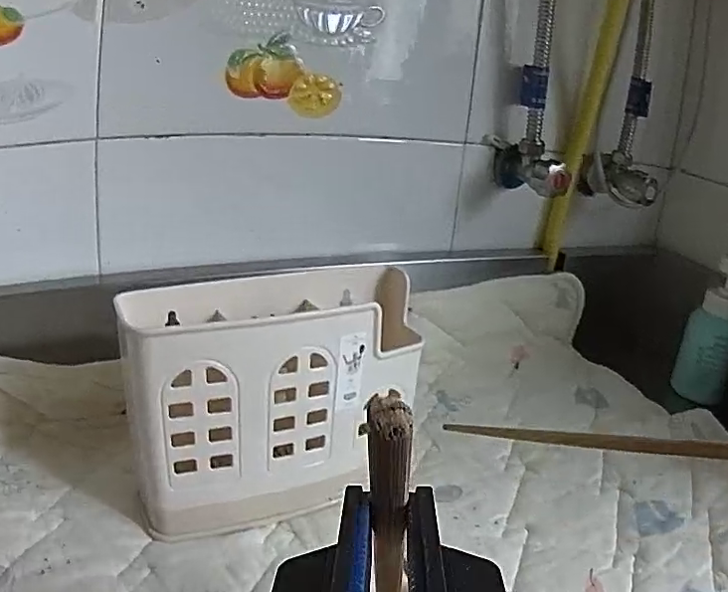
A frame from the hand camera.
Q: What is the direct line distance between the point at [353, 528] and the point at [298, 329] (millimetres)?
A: 241
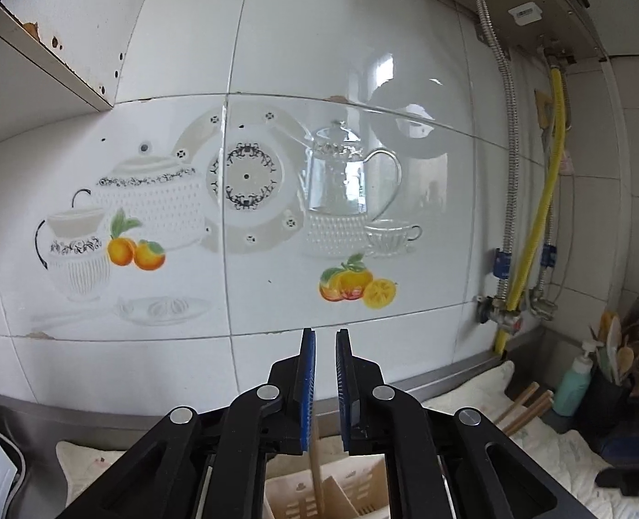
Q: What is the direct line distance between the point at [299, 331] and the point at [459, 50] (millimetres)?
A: 469
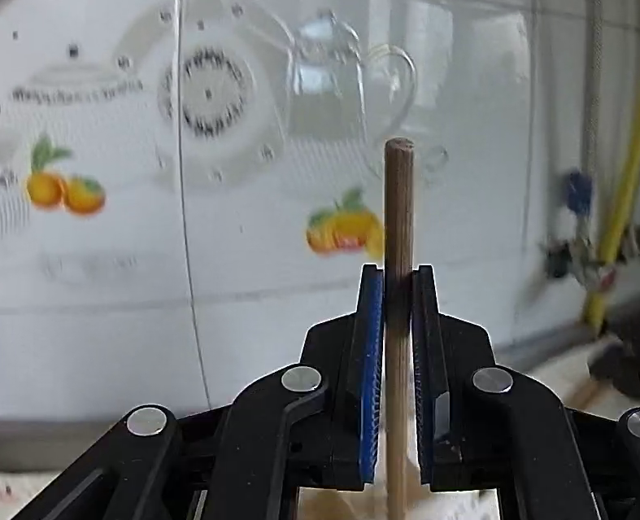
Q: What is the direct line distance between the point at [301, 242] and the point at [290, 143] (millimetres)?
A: 83
